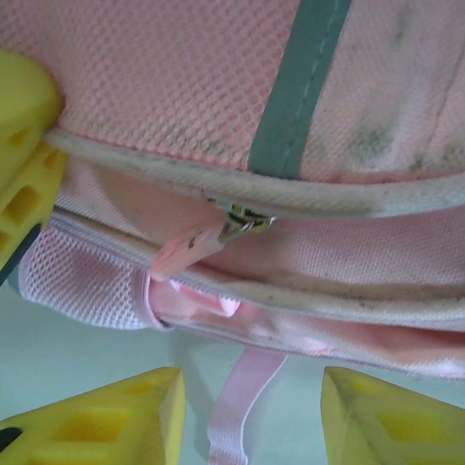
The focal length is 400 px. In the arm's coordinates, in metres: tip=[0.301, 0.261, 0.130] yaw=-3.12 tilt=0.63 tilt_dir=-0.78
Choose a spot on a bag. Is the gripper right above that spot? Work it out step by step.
Bag: at (346, 173)
Spot straight below the gripper: (324, 335)
Error right in the image: about 0.022 m
Error up in the image: about 0.048 m
Image right, in the arm's axes = (cos(yaw), sin(yaw)) = (cos(-3.12), sin(-3.12)) = (-1.000, -0.022)
Image up, in the arm's axes = (-sin(yaw), cos(yaw)) = (0.022, -1.000)
Move = error right * image right + error up * image up = 0.022 * (-1.000, -0.022) + 0.048 * (0.022, -1.000) = (-0.021, -0.048) m
Target = tip + move = (0.301, 0.261) + (-0.021, -0.048) = (0.280, 0.213) m
Distance to move = sqrt((-0.021)^2 + (-0.048)^2) = 0.052 m
Lined up (within 0.02 m)? 0.052 >= 0.02, so no
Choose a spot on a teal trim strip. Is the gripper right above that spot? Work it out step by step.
Teal trim strip: at (283, 130)
Spot straight below the gripper: (324, 335)
Error right in the image: about 0.010 m, ignoring height (the point only appears left of the landing spot because of the viewpoint)
Error up in the image: about 0.057 m
Image right, in the arm's axes = (cos(yaw), sin(yaw)) = (cos(-3.12), sin(-3.12)) = (-1.000, -0.022)
Image up, in the arm's axes = (-sin(yaw), cos(yaw)) = (0.022, -1.000)
Move = error right * image right + error up * image up = 0.010 * (-1.000, -0.022) + 0.057 * (0.022, -1.000) = (-0.009, -0.057) m
Target = tip + move = (0.301, 0.261) + (-0.009, -0.057) = (0.292, 0.204) m
Distance to move = sqrt((-0.009)^2 + (-0.057)^2) = 0.058 m
Lined up (within 0.02 m)? 0.058 >= 0.02, so no
